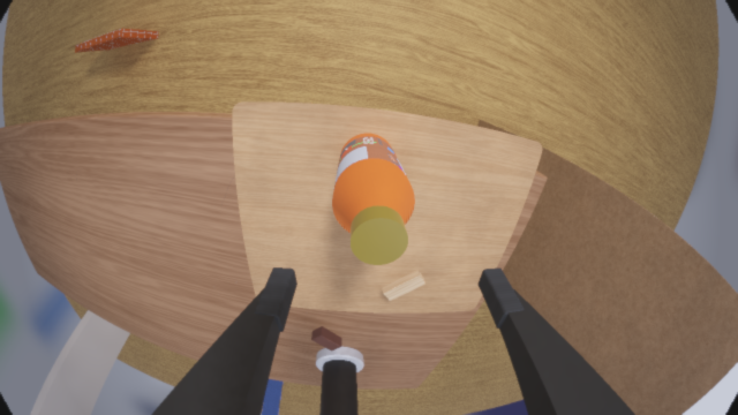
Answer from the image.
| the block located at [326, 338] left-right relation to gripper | left |
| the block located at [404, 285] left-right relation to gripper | right |
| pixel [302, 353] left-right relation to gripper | left |
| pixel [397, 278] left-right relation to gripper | right |
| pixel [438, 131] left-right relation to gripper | right |
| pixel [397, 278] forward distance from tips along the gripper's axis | 18.0 cm |
